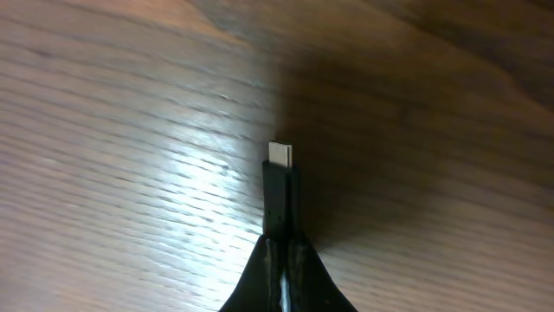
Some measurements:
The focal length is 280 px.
Estimate the distance from the camera to the surface at column 149, row 212. Measure in millimeters. Roughly is fine.
~98 mm

How much is the distance from the surface at column 278, row 230 to the surface at column 276, row 135 (millimeters)? Roughly is fine.
~30 mm

Report the depth value at the surface at column 278, row 230. Measure in millimeters. Roughly is fine.
~90 mm

Tell me the distance from the viewpoint to the surface at column 441, row 81. Measure in millimeters. Roughly is fine.
~75 mm

How far away does the surface at column 520, row 234 sit from the point where this was shot (millimeters)? Roughly is fine.
~87 mm

Where along the depth axis is the surface at column 38, row 145, counting from the camera (millimeters)? Roughly is fine.
~94 mm

Depth of the surface at column 276, row 135 from the viewer (millimeters)? Roughly is fine.
~85 mm

